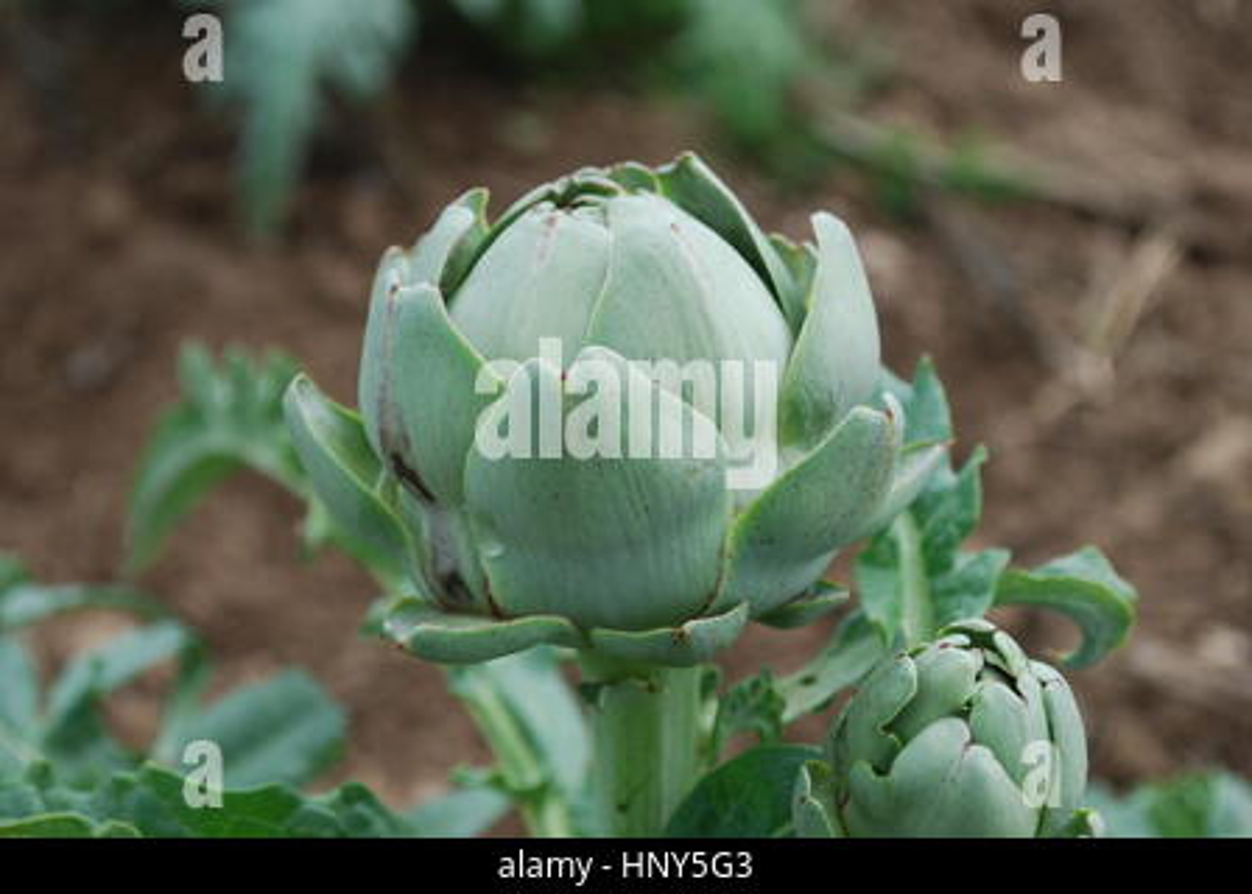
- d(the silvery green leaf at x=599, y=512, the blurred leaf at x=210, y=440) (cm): 28
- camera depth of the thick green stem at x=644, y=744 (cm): 52
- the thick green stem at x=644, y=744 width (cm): 2
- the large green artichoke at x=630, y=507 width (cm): 9
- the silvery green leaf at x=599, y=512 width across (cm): 5
